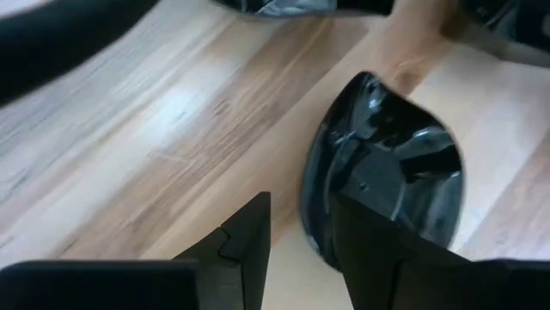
What's the gripper-frame vertical offset between the gripper's line and the leaf-shaped plate at (387, 130)?
(A) 2.2 centimeters down (B) 2.2 centimeters up
Answer:
(B) 2.2 centimeters up
Left/right offset of the leaf-shaped plate at (387, 130) with respect to the end effector?
(A) 4.4 centimeters right (B) 4.4 centimeters left
Answer:
(A) 4.4 centimeters right
How much farther forward along the gripper's axis is the leaf-shaped plate at (387, 130) than the fingertips?
(A) 1.7 centimeters (B) 0.8 centimeters (C) 7.5 centimeters (D) 3.6 centimeters
Answer:
(D) 3.6 centimeters
